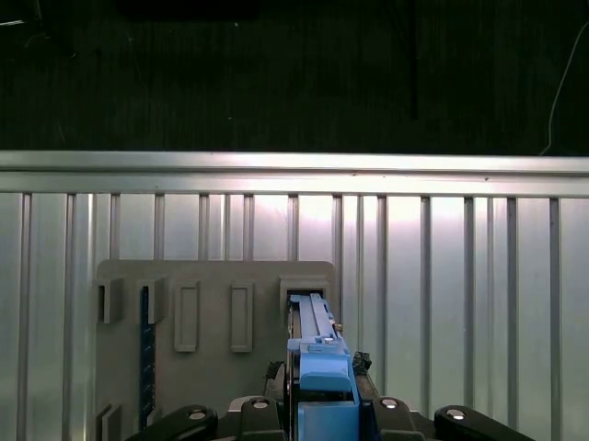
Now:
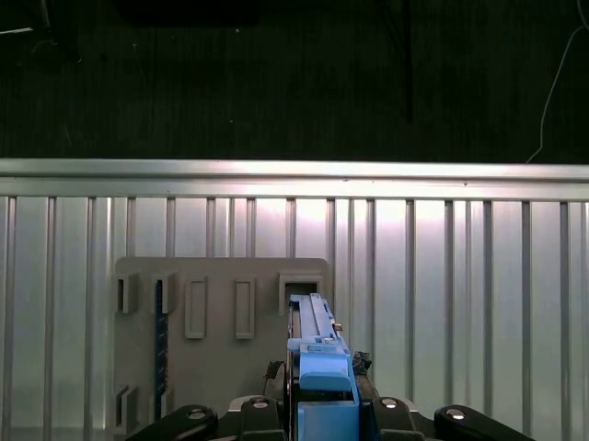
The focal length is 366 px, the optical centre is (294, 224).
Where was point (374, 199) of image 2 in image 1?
[385, 196]
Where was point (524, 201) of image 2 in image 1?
[552, 198]
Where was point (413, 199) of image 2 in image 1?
[429, 196]
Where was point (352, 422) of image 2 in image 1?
on the gripper
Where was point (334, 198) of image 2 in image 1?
[341, 195]
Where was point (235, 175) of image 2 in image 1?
[230, 169]
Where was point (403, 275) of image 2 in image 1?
[418, 280]
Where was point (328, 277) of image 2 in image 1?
[334, 283]
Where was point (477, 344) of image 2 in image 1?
[500, 357]
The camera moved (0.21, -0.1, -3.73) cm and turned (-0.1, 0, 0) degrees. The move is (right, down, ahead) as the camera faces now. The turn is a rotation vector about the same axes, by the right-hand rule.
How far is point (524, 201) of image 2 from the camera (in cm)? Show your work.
In image 1: (552, 198)
Lens distortion: small
Without the rotation = (552, 198) rotated by (0.1, 0, 0) degrees = (552, 197)
Shift in x = 552 - 524 = 28 px
Pixels from centre = 552 - 294 = 258 px
Depth = (focal length × move right - pixels from centre × move ahead) / shift = (366 × 0.21 - 258 × (-3.73)) / 28 = (76.86 - (-962.34)) / 28 = 1039.2 / 28 = 37.1 cm
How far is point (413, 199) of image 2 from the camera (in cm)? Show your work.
In image 1: (429, 196)
Lens distortion: small
Without the rotation = (429, 196) rotated by (0.1, 0, 0) degrees = (429, 195)
Shift in x = 429 - 413 = 16 px
Pixels from centre = 429 - 294 = 135 px
Depth = (focal length × move right - pixels from centre × move ahead) / shift = (366 × 0.21 - 135 × (-3.73)) / 16 = (76.86 - (-503.55)) / 16 = 580.41 / 16 = 36.3 cm
